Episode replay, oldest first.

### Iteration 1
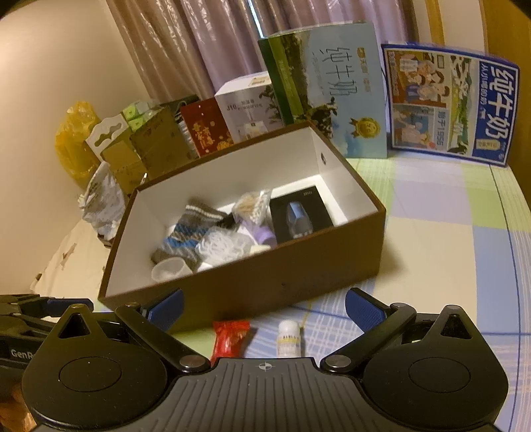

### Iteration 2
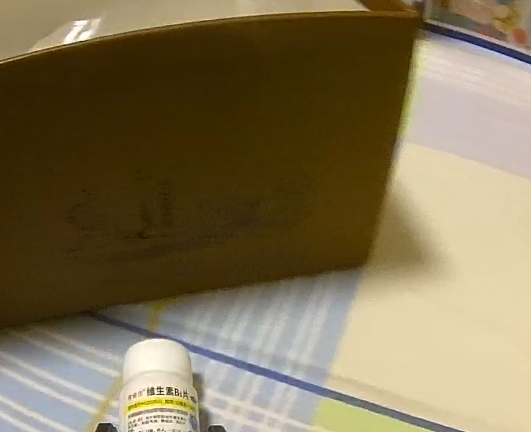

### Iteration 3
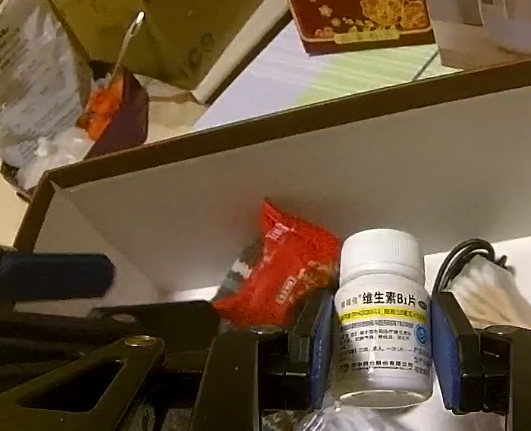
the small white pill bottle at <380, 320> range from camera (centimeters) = 12.9
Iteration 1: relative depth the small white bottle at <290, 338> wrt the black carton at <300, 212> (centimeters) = -9.4
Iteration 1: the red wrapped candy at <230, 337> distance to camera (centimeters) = 27.3
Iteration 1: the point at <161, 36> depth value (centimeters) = 119.7
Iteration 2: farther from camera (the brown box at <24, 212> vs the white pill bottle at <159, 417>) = brown box
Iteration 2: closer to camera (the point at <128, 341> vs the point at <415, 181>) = point at <128, 341>
